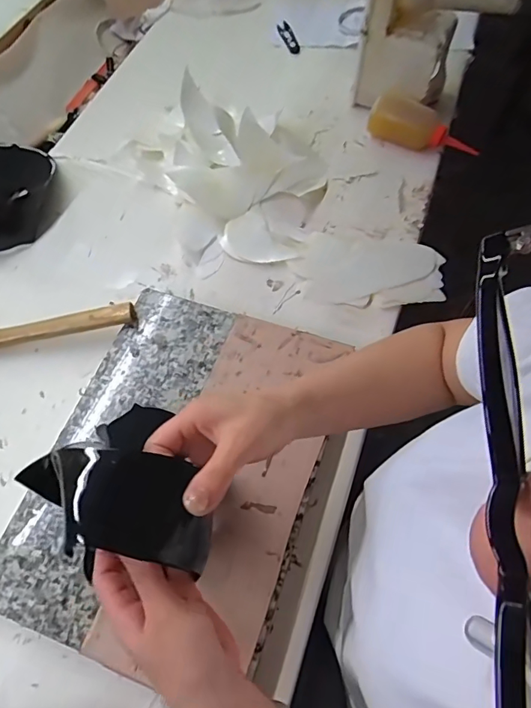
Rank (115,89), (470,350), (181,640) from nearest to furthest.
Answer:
(181,640)
(470,350)
(115,89)

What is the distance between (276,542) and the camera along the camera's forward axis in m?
0.46

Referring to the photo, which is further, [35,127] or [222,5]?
[222,5]

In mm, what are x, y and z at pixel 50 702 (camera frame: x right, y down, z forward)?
(-196, 319, 427)

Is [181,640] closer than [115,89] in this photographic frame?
Yes

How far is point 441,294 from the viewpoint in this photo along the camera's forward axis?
59.5 cm

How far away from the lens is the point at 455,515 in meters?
0.29

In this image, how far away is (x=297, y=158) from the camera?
2.224ft

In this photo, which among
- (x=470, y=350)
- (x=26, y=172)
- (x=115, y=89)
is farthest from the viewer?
(x=115, y=89)

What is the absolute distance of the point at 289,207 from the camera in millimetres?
684

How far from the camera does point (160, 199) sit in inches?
27.50

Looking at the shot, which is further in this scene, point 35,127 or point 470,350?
point 35,127

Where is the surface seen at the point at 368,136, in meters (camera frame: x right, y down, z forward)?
(0.166, -0.350, 0.753)

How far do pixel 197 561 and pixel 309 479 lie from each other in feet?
0.56

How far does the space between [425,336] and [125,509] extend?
31.0 cm

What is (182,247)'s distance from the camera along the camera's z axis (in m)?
0.65

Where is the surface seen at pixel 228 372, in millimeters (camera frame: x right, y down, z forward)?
(-43, 21, 544)

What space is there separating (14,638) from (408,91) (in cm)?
84.7

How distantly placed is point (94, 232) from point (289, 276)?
0.990 feet

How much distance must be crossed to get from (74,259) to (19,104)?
32.6cm

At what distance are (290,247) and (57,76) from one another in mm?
566

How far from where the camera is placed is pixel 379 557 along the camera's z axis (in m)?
0.32

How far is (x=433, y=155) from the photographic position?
2.353ft
